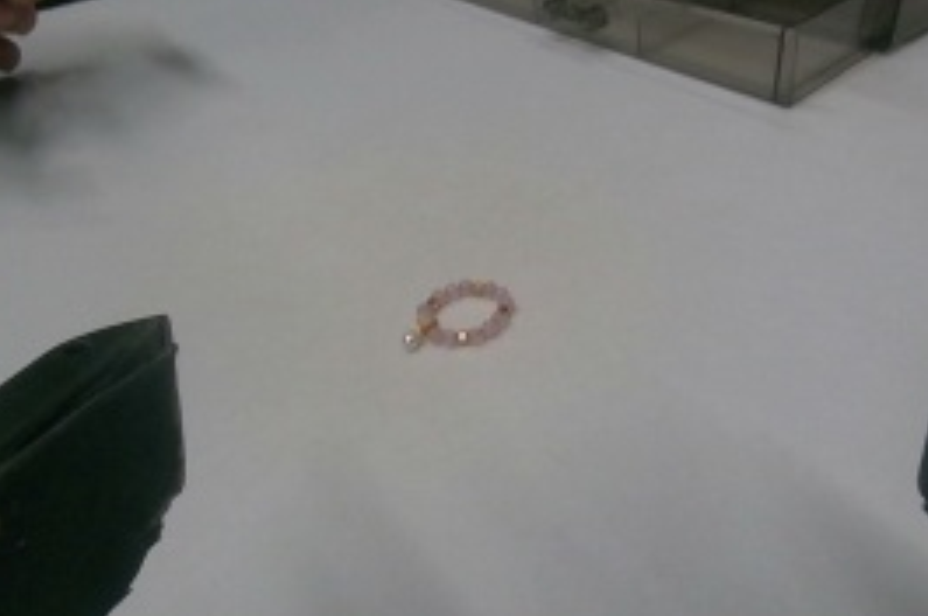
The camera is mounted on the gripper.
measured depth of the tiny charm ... 21.6 cm
